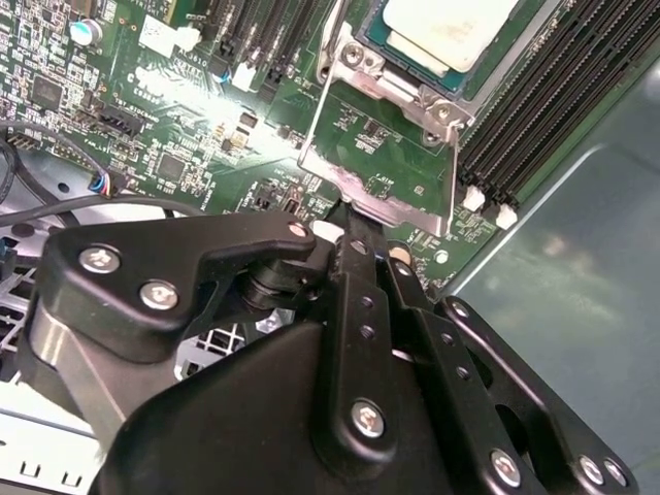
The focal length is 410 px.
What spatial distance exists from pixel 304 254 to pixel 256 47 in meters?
0.10

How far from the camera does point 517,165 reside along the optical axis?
0.638ft

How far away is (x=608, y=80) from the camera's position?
17.4 centimetres

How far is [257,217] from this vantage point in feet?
0.37

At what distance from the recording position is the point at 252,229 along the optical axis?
0.340ft

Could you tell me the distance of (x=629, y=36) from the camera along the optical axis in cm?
16.5

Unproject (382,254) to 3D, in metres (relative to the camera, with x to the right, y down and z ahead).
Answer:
(0.018, 0.003, 0.137)

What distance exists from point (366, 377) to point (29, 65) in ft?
0.63

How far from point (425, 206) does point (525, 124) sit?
59 mm

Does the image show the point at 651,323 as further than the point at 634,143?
Yes

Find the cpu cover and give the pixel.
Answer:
(335,173)

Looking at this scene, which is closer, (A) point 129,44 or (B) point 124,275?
(B) point 124,275

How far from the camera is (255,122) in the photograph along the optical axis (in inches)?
7.24

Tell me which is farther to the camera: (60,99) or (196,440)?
(60,99)

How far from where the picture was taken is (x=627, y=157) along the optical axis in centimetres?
16.7

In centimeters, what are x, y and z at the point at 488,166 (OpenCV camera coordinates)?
(7.6, -3.8, 19.3)

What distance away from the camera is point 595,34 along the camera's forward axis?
0.16 meters

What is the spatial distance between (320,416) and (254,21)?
15.2cm
